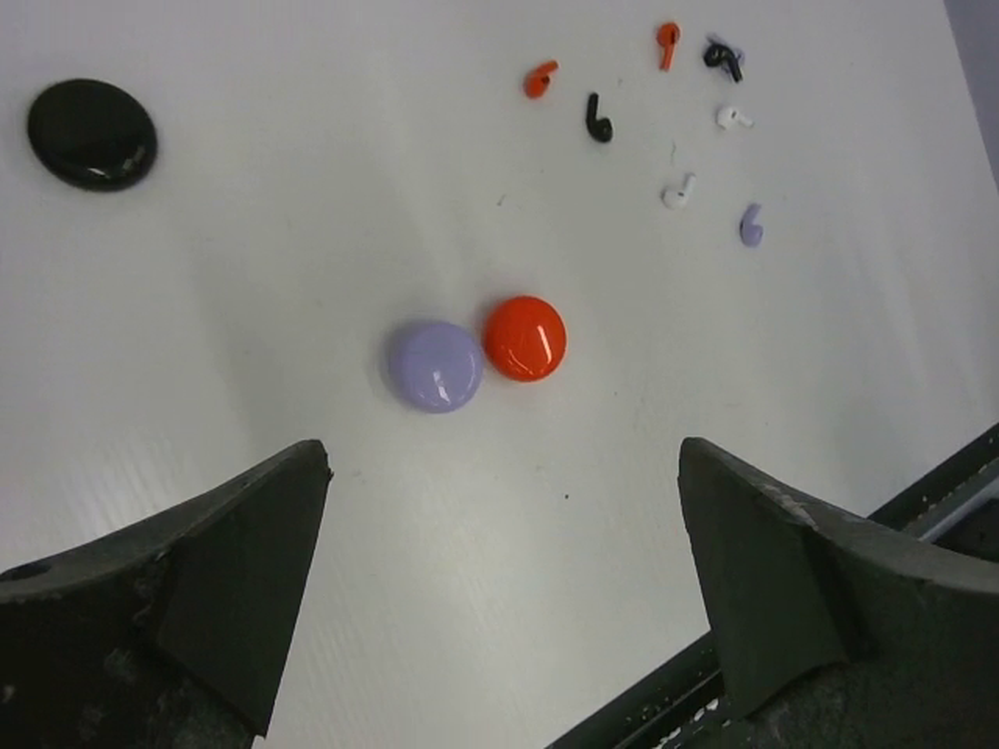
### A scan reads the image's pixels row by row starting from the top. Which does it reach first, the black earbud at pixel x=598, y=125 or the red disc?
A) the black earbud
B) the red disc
A)

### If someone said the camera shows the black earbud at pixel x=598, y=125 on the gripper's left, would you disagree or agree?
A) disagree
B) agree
A)

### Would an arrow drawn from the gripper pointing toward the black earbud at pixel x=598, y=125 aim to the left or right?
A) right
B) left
A)

